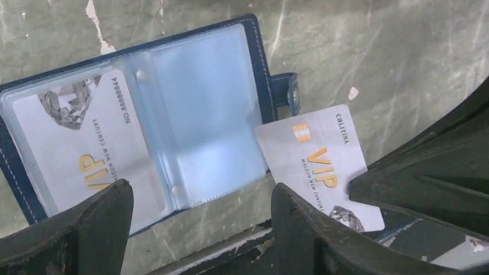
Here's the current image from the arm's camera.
Operator: Is the card holder at pixel (x=205, y=90) inside 200 mm of the manipulator's finger tips? Return a boolean.
Robot: True
